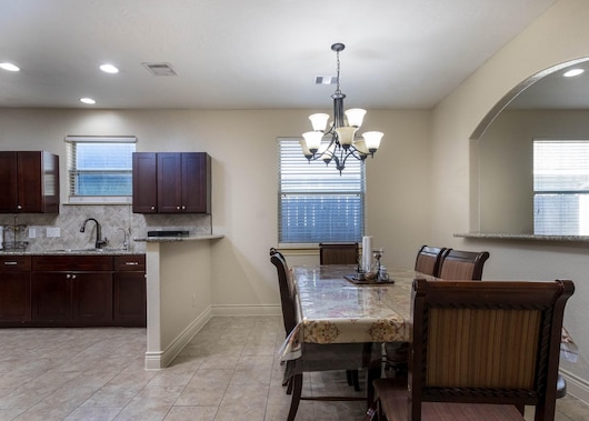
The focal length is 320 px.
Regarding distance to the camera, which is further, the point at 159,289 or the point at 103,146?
the point at 103,146

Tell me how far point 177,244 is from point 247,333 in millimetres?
1259

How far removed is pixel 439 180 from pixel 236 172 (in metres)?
2.66

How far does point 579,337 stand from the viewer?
197 cm

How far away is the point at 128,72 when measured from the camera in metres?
3.42

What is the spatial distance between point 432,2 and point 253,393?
2.97 m

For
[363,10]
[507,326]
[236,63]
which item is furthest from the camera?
[236,63]

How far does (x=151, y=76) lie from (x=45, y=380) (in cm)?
287

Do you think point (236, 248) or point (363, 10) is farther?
point (236, 248)

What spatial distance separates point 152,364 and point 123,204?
2445 mm

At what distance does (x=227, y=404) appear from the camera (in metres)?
2.06

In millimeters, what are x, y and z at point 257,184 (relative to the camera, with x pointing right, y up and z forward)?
(-483, 332, 4356)

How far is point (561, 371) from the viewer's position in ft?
7.23

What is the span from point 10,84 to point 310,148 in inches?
138

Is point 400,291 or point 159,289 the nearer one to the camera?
point 400,291

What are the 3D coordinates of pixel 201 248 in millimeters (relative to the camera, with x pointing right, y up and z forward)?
(-1094, -459, 3903)

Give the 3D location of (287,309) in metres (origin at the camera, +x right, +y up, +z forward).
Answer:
(-0.04, -0.57, 1.84)

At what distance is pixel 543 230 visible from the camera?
407cm

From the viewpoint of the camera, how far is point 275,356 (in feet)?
9.31

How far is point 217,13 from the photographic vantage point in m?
2.44

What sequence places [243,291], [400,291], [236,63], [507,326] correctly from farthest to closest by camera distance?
[243,291] → [236,63] → [400,291] → [507,326]

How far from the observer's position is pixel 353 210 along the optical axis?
172 inches

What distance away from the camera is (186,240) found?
299cm
